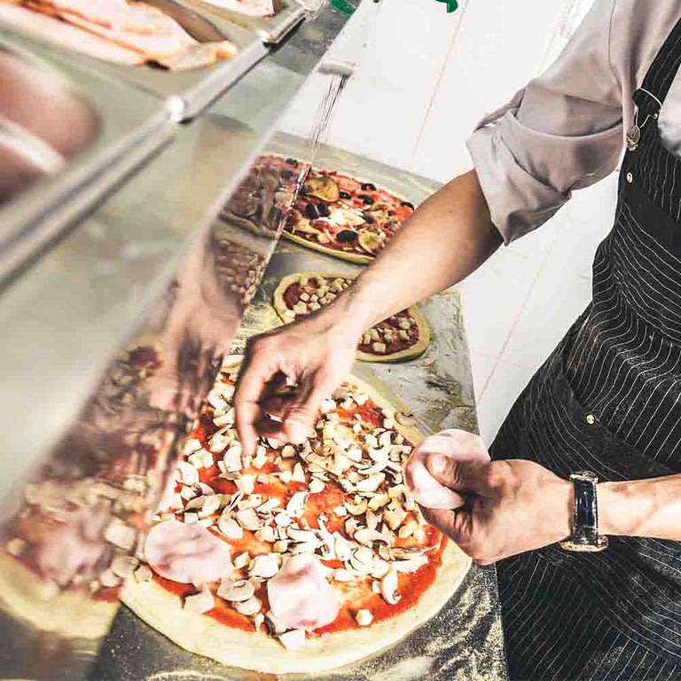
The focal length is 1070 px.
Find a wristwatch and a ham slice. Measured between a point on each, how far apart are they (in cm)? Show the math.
Wristwatch: pixel (584, 515), depth ≈ 104.7 cm
Ham slice: pixel (187, 553), depth ≈ 101.4 cm
Offset in the image plane ≈ 38.7 cm
Depth offset = 104.7 − 101.4 = 3.3 cm
Distance = √(offset in the image plane² + depth offset²) = √(38.7² + 3.3²) = 38.8 cm
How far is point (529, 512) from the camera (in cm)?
103.1
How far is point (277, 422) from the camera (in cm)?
105.5
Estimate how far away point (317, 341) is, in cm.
110.7
